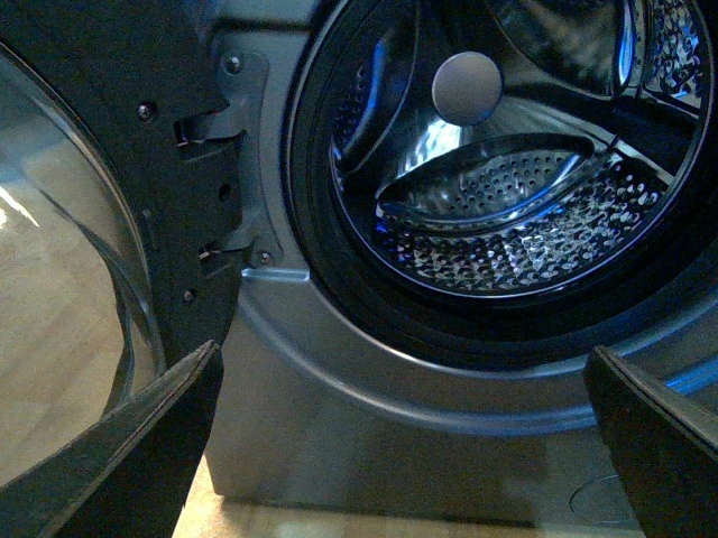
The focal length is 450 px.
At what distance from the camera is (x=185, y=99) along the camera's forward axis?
0.820ft

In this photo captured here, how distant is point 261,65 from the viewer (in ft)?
0.948

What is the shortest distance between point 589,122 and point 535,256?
237 millimetres

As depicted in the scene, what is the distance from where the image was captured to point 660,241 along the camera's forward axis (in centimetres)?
40.9

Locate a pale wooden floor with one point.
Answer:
(370, 525)

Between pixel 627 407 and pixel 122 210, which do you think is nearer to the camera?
pixel 627 407

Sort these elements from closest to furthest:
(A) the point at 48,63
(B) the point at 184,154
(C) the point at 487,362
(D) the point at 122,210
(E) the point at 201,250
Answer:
(A) the point at 48,63
(D) the point at 122,210
(B) the point at 184,154
(E) the point at 201,250
(C) the point at 487,362

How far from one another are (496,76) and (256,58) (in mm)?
495

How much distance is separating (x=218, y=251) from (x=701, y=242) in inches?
15.39

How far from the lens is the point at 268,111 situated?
0.306m

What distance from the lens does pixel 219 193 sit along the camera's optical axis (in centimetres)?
29.8

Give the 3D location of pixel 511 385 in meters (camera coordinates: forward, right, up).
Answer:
(0.430, 0.147, -0.106)

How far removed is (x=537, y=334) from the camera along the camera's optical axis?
0.421m

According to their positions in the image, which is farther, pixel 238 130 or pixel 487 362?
pixel 487 362

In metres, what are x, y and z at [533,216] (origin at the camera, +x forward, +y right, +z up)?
(0.775, 0.304, 0.102)

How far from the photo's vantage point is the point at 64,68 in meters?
0.188

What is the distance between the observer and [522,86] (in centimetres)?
68.8

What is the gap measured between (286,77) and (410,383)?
293 mm
